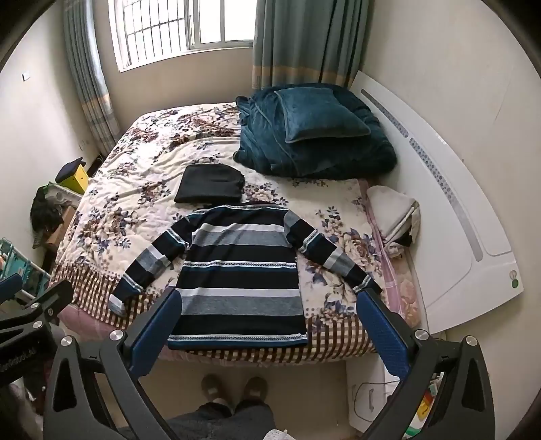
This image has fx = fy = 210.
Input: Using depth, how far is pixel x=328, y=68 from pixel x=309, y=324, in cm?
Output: 180.5 centimeters
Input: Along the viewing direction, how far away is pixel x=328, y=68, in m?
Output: Estimated at 1.310 meters.
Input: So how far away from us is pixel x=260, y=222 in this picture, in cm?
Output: 82.6 centimeters from the camera.
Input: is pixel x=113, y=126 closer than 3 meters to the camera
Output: Yep
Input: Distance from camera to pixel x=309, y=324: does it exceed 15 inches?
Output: Yep
